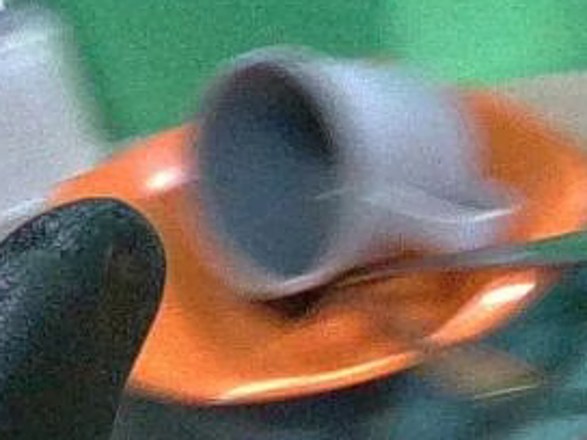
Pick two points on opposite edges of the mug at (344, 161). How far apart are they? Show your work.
True size ~ 6.7 cm
Edge pixels: (318, 55), (369, 260)
Apparent size = sqrt((369 - 318)**2 + (260 - 55)**2) = 211 px
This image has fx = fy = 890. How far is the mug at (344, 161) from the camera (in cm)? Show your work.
Distance = focal length * true size / apparent size = 890 * 6.7 / 211 = 28.3 cm
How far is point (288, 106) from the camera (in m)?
0.30
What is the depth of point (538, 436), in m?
0.25
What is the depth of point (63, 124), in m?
0.43
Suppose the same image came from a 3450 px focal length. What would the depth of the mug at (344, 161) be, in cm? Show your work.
Distance = focal length * true size / apparent size = 3450 * 6.7 / 211 = 109.5 cm
